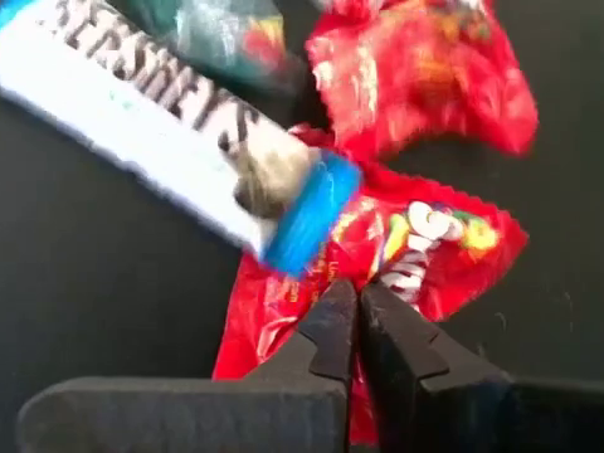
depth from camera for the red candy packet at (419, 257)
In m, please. Approx. 0.105 m.
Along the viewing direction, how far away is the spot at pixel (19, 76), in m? Approx. 0.090 m.
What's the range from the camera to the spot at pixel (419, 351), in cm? Approx. 6.6 cm.
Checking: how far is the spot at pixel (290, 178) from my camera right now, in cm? Approx. 9.9 cm.
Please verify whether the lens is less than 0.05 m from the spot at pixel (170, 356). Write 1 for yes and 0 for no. 0
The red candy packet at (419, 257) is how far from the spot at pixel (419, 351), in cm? Approx. 4.2 cm.
